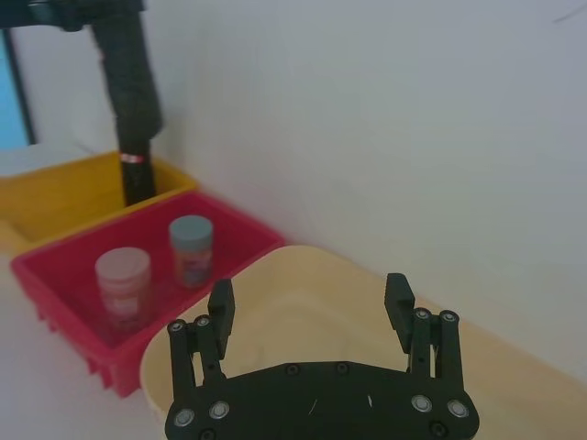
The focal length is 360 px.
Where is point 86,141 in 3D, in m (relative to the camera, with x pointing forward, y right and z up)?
(0.736, -0.429, 0.161)

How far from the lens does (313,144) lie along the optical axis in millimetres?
406

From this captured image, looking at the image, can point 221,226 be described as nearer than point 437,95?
No

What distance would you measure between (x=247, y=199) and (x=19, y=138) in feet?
2.510

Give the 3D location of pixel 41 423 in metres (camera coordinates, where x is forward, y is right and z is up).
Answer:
(0.301, -0.214, -0.172)

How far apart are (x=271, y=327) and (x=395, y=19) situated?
0.334 metres

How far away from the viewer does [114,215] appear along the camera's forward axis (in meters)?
0.438

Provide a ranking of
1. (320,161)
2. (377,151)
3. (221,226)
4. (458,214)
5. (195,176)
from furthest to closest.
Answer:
(195,176), (221,226), (320,161), (377,151), (458,214)

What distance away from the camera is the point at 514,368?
0.342m

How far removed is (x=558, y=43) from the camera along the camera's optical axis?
0.242 m

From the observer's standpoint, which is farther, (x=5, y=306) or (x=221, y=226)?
(x=221, y=226)

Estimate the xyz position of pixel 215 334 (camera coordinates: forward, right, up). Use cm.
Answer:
(14.3, -3.2, -4.5)

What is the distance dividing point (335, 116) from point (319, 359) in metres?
0.265

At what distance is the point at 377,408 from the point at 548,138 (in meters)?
0.263

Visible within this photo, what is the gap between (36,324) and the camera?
373 millimetres

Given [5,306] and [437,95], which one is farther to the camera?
[5,306]

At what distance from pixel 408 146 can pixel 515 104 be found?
93 mm

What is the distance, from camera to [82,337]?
0.966ft

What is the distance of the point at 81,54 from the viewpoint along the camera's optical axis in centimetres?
63.0

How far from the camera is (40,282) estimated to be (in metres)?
0.336

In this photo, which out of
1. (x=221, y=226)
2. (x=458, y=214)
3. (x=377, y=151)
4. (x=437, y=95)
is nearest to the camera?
(x=437, y=95)

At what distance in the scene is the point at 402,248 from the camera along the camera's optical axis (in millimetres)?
385

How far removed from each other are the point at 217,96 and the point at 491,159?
1.088ft
